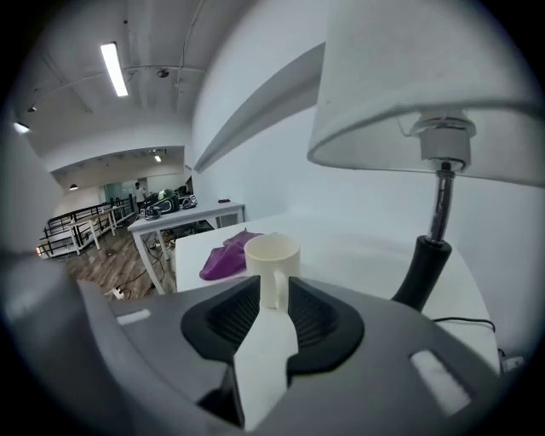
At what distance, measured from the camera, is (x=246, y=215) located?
3.854 feet

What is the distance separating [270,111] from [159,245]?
2529mm

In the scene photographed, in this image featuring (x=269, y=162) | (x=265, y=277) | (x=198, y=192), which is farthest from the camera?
(x=198, y=192)

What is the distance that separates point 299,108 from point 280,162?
316 millimetres

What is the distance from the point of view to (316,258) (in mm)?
286

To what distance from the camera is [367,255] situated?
0.892ft

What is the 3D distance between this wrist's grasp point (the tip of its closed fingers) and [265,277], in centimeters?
5.9

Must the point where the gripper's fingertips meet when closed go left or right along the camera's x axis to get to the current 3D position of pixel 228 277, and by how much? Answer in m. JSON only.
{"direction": "left", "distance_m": 0.084}

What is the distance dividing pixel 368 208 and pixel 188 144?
3733 mm

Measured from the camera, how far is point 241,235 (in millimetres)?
416

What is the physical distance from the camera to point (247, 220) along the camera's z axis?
3.868ft

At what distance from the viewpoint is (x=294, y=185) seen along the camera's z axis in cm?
68.3

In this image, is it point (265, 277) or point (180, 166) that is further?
point (180, 166)

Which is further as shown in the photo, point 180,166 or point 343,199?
point 180,166

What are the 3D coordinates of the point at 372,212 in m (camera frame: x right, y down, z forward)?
(0.355, -0.008, 0.400)

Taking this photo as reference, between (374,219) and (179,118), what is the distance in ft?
13.482

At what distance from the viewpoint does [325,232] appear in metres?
0.425

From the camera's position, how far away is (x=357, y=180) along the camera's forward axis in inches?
16.86

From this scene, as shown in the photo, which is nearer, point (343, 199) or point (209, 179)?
point (343, 199)

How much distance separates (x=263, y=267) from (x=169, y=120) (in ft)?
13.154

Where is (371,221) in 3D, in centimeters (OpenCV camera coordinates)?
(35.6, 2.7, 40.6)

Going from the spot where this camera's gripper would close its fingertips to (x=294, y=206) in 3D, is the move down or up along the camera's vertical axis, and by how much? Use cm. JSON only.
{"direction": "up", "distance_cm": 9.8}

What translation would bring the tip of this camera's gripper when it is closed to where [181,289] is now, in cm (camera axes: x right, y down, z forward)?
(-17.1, 9.0, 8.7)

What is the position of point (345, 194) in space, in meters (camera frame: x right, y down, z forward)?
(0.284, -0.081, 0.476)

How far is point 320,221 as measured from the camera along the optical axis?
545 millimetres

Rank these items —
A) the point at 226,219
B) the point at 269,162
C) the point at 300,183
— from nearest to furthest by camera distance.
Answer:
1. the point at 300,183
2. the point at 269,162
3. the point at 226,219

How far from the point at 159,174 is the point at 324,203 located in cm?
538.1
